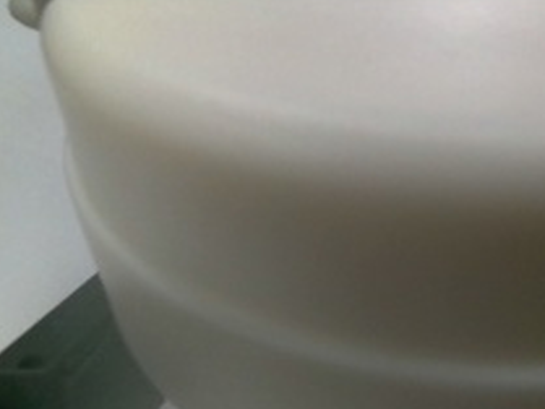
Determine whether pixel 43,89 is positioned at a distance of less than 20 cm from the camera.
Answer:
No
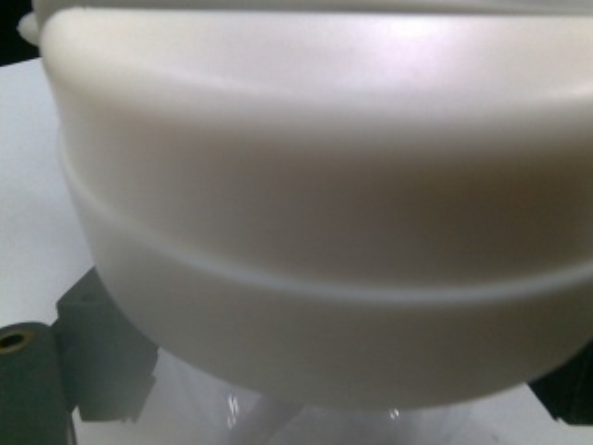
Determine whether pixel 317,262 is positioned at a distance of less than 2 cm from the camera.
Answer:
No
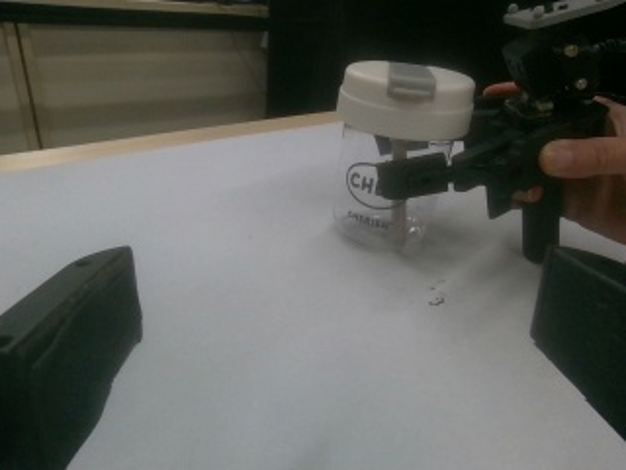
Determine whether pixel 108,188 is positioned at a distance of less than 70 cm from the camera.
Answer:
Yes
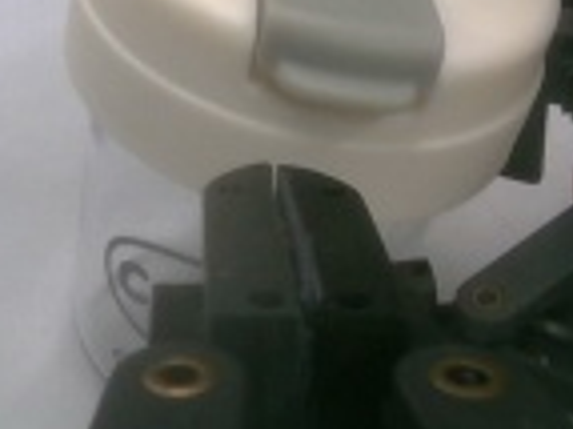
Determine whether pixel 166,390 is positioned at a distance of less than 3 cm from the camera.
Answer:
No
